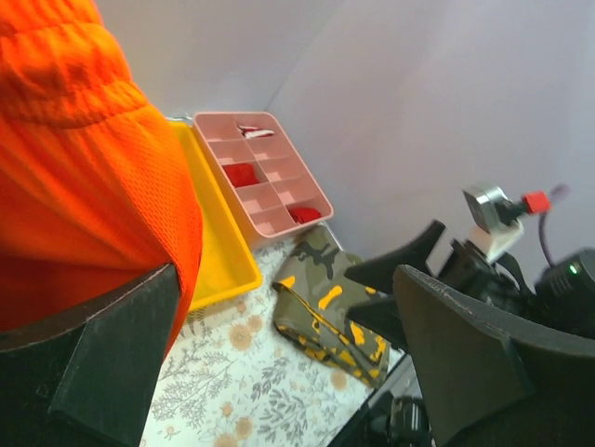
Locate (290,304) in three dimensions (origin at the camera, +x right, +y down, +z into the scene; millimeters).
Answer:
(1, 148, 695)

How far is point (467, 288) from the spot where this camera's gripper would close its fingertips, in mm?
218

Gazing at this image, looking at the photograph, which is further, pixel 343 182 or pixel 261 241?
pixel 343 182

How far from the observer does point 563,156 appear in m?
0.610

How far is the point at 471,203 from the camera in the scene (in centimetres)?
34.5

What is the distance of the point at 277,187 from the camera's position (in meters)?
0.847

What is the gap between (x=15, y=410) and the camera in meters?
0.062

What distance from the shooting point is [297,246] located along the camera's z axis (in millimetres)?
799

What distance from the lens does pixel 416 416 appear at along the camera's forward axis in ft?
1.942

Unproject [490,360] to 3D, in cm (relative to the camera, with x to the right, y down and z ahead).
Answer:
(4.4, 2.9, 7.9)

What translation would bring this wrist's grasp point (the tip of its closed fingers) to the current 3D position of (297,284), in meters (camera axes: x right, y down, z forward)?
(0.015, 0.096, 0.576)

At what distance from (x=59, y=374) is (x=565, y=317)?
376mm

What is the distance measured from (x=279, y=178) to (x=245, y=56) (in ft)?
0.937

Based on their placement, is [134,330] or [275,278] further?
[275,278]

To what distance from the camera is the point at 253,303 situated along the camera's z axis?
69.1cm

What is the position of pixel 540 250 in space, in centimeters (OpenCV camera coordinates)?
(46.6, 4.5, 67.1)

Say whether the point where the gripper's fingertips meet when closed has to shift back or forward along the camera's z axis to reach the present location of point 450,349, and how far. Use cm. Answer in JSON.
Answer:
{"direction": "back", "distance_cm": 5.1}

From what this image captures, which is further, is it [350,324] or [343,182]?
[343,182]

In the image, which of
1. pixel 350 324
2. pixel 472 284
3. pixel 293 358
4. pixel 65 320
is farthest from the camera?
pixel 350 324

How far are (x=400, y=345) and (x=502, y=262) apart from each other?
0.412 feet

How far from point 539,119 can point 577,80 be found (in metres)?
0.073

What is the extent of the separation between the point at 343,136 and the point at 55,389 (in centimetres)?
87.4

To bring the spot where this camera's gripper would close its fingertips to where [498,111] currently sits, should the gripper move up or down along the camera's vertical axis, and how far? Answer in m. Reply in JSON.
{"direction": "up", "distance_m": 0.228}

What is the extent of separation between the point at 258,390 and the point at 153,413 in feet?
0.568

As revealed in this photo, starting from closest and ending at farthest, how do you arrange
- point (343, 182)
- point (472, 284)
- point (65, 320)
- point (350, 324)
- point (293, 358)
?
point (65, 320)
point (472, 284)
point (293, 358)
point (350, 324)
point (343, 182)

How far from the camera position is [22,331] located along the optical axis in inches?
3.16

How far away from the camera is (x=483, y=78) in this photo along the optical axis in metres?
0.662
